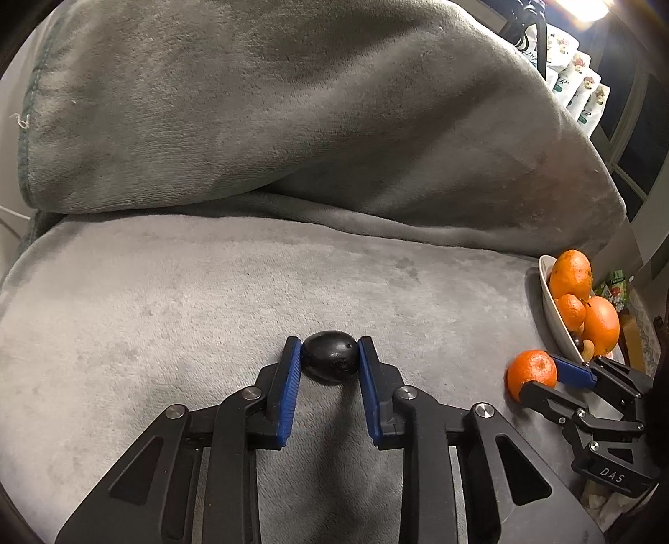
I'm checking: point <312, 164> further than 30 centimeters from the camera? (yes/no)
Answer: No.
How far does the camera sit from the dark plum near <329, 355>? (in cm)
Answer: Roughly 10.8 centimeters.
Depth of point <509, 284> from the viewer? (in cm)
Answer: Roughly 21.7 centimeters.
